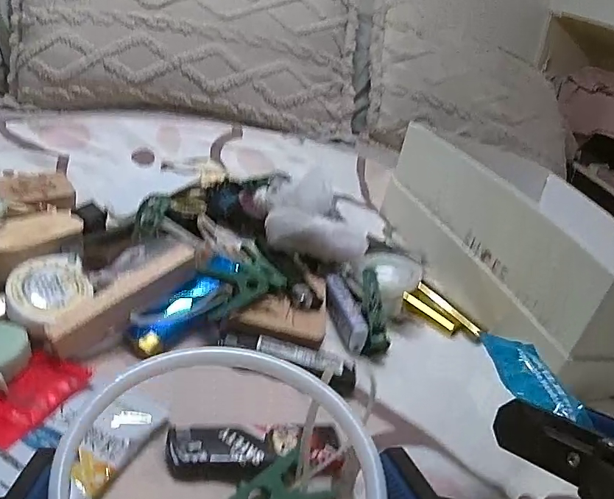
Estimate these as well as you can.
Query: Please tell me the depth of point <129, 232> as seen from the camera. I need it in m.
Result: Point <129, 232> sits about 0.304m away.
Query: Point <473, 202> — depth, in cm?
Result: Maybe 39.2cm.
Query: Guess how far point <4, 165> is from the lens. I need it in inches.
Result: Depth: 15.1in.
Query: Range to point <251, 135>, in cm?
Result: Somewhere near 52.1cm.
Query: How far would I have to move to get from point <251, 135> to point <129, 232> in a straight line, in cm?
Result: Looks like 25.6cm.
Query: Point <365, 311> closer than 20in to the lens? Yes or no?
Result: Yes.
